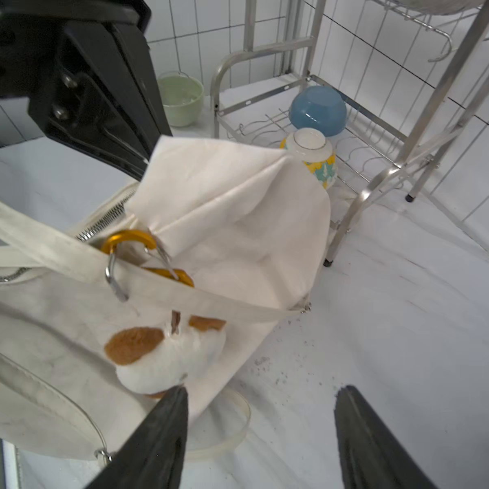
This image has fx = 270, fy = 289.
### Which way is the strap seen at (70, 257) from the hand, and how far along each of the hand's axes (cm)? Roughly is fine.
left by 8, then up by 4, then forward by 3

